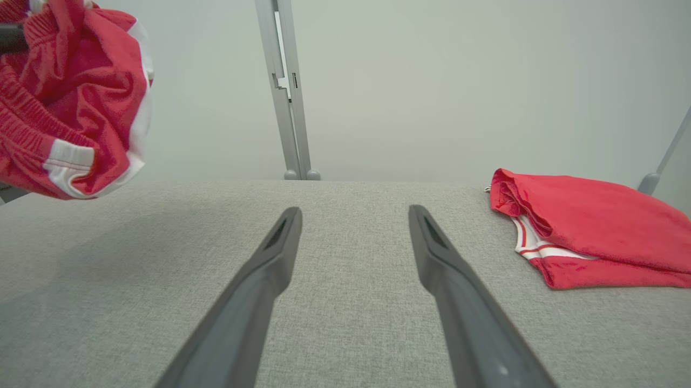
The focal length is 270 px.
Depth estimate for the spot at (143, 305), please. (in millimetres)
231 millimetres
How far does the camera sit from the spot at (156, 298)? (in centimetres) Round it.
24 centimetres
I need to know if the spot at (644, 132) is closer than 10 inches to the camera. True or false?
false
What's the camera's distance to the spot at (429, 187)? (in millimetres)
406 millimetres
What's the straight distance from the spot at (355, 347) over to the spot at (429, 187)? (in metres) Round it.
0.27 metres
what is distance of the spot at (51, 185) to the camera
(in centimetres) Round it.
17 centimetres
